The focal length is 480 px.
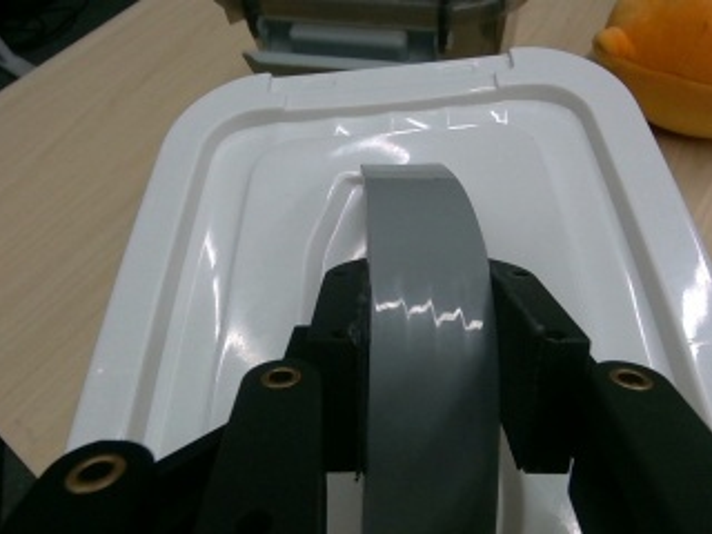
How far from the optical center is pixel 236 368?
0.17 m

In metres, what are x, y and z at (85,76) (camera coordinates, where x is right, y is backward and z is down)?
(-0.242, -0.445, -0.171)

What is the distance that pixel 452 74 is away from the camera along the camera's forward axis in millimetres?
214

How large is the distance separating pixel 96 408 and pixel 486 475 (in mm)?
127

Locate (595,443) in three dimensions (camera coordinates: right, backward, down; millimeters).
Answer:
(33, -65, 25)

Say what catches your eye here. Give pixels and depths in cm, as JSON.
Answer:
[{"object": "handle", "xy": [423, 323], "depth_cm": 8.6}]

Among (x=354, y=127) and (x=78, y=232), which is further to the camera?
(x=78, y=232)

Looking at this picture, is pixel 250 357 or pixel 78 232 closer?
pixel 250 357

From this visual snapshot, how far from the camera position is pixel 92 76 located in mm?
443

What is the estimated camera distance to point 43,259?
32.9 centimetres

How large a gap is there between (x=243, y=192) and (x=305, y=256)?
45 millimetres

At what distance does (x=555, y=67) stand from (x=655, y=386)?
0.596ft

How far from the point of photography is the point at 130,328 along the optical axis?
0.17 meters

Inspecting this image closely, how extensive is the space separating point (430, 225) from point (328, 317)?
1.30 inches

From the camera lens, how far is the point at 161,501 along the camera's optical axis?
0.06 m

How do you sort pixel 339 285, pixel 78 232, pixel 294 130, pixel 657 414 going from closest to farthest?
pixel 657 414
pixel 339 285
pixel 294 130
pixel 78 232

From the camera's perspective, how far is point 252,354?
0.17 metres

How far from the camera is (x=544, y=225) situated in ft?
0.59
